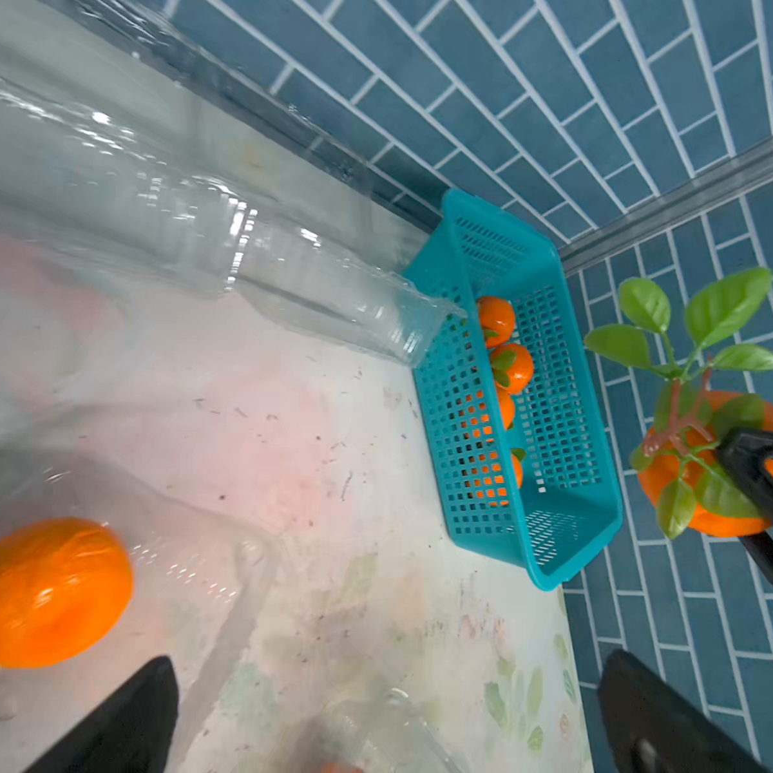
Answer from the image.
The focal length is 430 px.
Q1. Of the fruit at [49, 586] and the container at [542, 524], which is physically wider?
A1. The container.

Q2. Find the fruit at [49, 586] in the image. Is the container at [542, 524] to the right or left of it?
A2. Right.

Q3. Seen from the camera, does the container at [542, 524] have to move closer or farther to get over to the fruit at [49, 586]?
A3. Closer.

